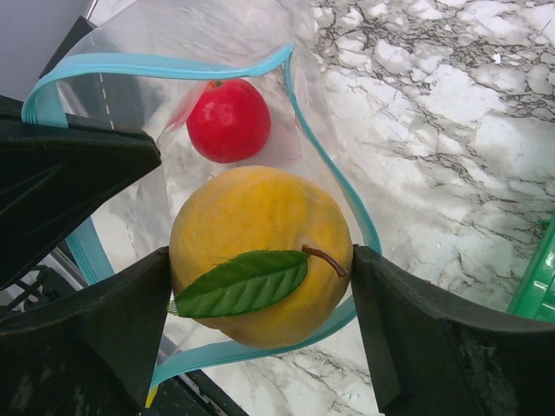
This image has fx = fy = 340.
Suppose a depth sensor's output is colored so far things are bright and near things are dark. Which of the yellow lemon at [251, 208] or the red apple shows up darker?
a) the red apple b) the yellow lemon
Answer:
b)
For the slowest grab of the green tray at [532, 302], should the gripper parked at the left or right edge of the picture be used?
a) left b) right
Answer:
a)
